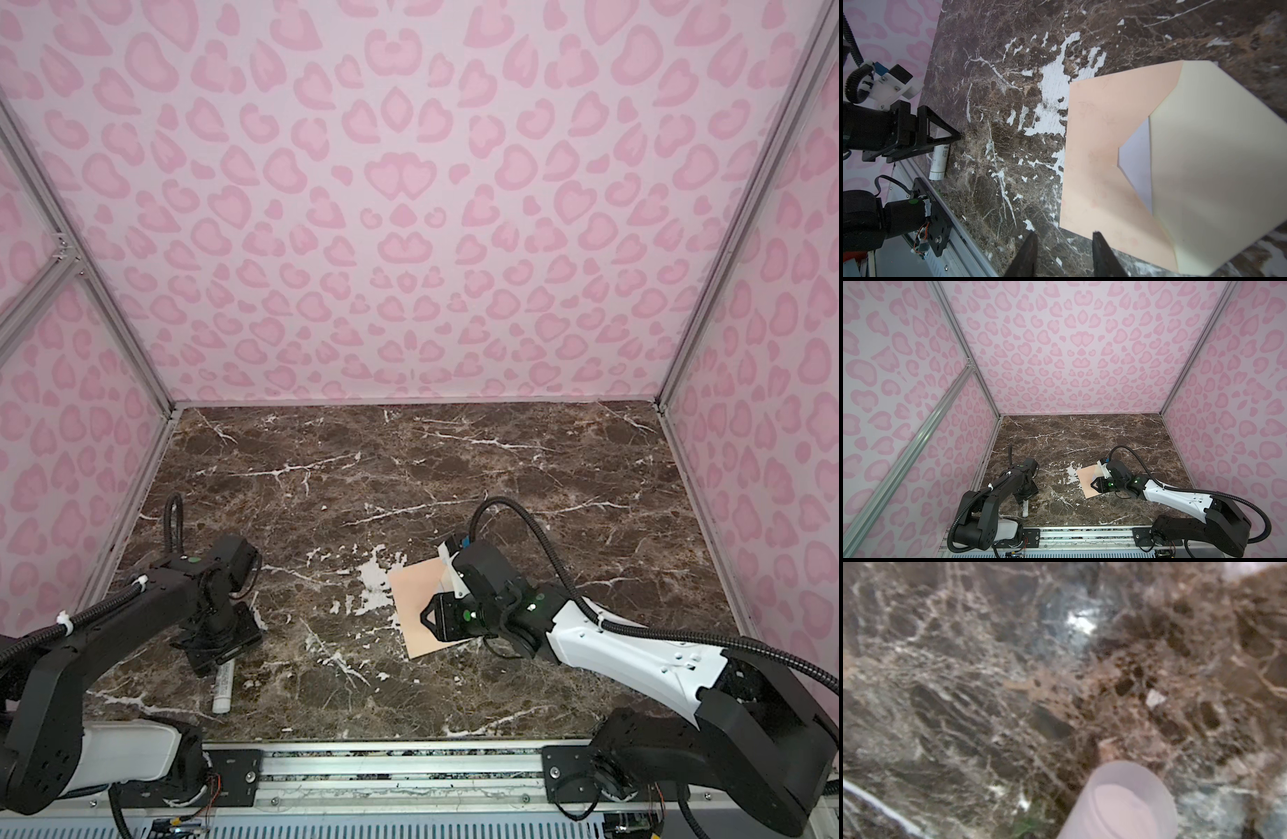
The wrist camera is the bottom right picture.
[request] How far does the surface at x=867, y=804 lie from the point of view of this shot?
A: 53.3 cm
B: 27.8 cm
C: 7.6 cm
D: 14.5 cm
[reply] D
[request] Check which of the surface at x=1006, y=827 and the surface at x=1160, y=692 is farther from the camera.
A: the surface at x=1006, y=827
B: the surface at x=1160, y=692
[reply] A
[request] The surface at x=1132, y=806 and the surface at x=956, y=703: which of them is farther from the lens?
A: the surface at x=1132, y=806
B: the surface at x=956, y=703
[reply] B
